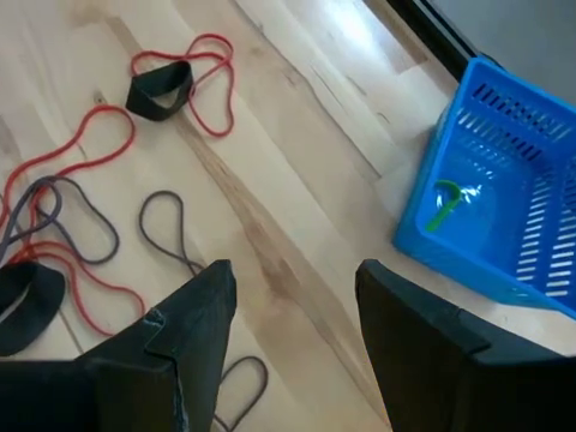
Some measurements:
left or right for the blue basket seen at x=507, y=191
Right.
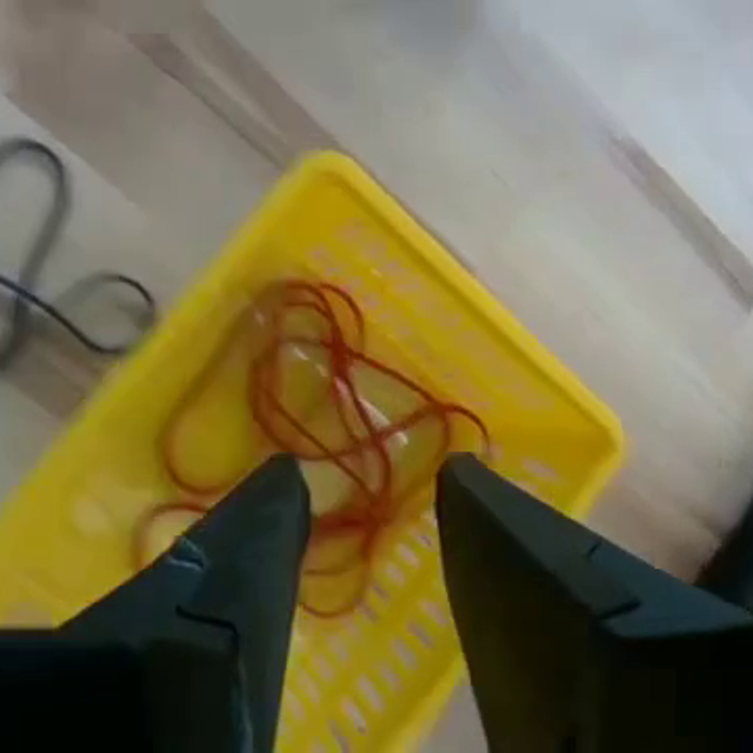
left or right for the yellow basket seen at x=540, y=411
Right.
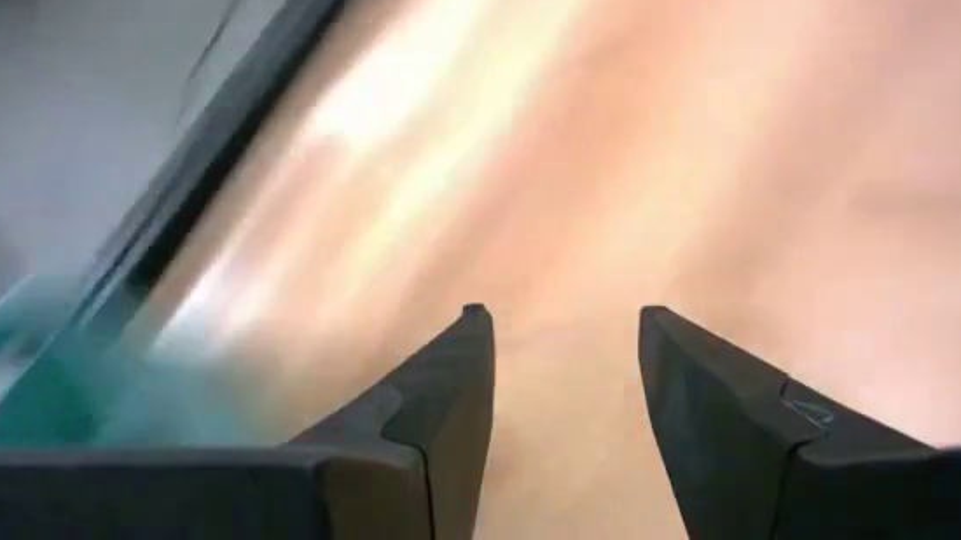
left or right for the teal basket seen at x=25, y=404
Left.
